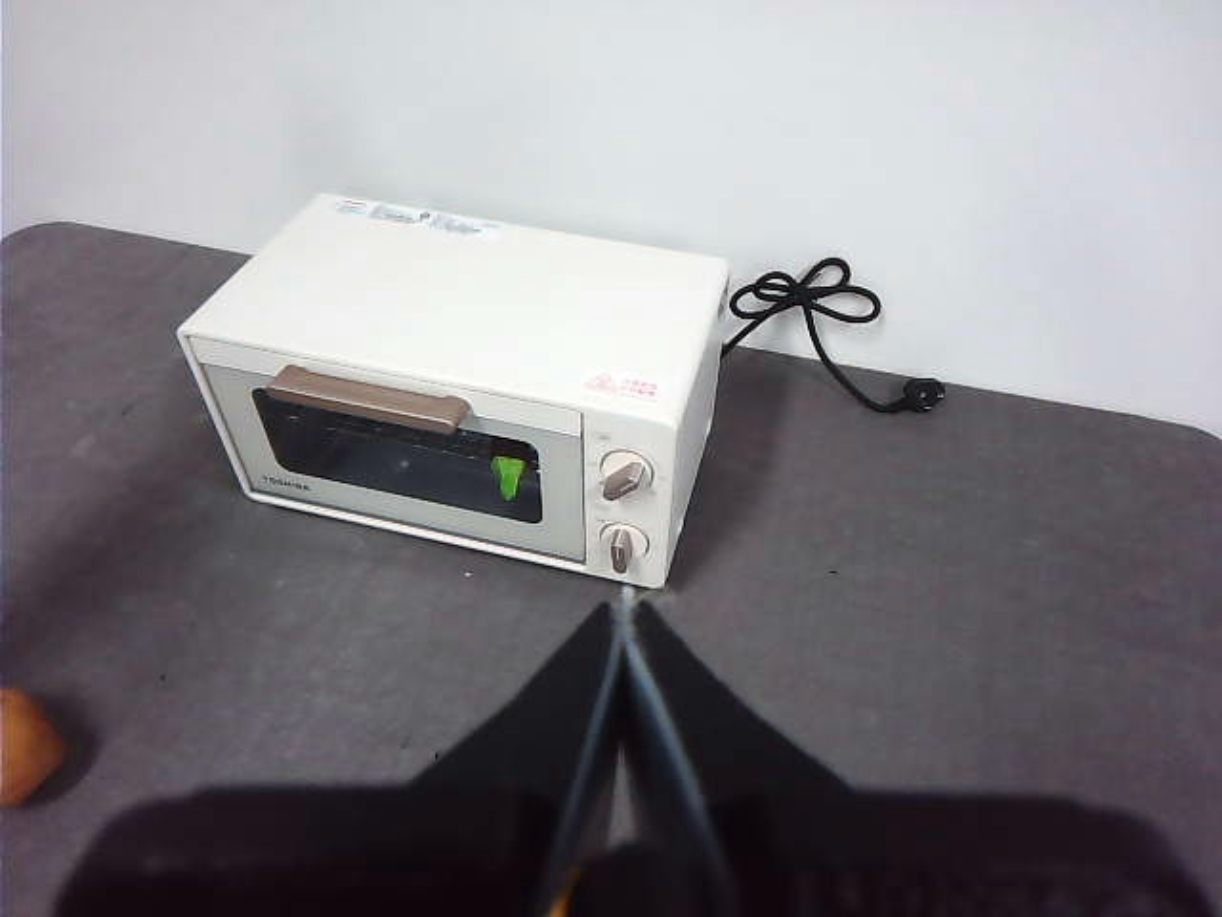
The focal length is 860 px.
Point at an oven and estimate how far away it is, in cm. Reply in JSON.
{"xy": [457, 381], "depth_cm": 57.4}
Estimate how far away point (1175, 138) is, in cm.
71.1
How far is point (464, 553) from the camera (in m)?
0.72
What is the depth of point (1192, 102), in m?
0.69
